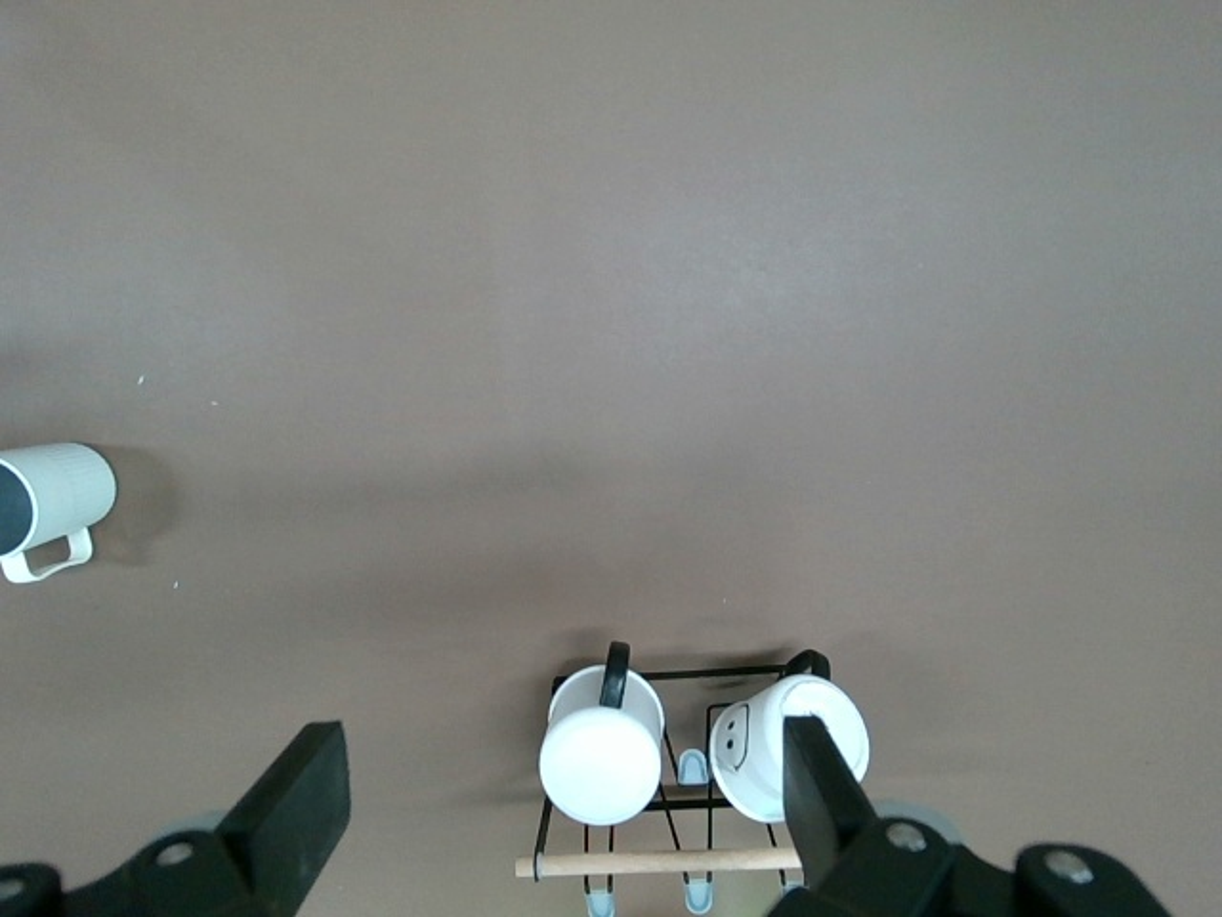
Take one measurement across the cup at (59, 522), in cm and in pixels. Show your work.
Actual size ≈ 11.3 cm
Opposite edges: (59, 444), (59, 572)
Apparent size = 572 - 444 = 128 px
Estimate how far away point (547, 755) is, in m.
0.52
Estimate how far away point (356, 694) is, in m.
0.67
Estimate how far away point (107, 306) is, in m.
0.62
